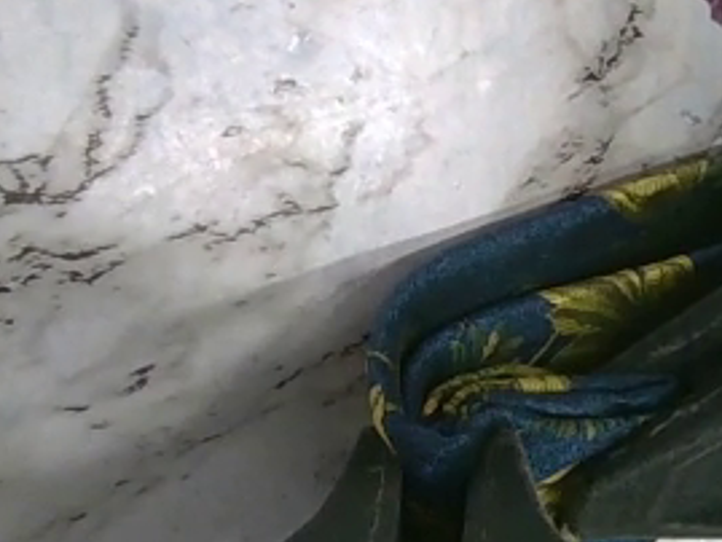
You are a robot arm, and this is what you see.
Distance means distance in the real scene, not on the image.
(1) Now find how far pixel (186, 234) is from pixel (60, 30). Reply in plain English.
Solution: Approximately 2.8 centimetres.
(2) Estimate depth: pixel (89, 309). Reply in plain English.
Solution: Somewhere near 13.0 centimetres.
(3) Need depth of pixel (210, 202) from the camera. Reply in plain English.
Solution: 13.4 centimetres.
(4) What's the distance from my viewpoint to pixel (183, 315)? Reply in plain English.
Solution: 13.6 centimetres or so.
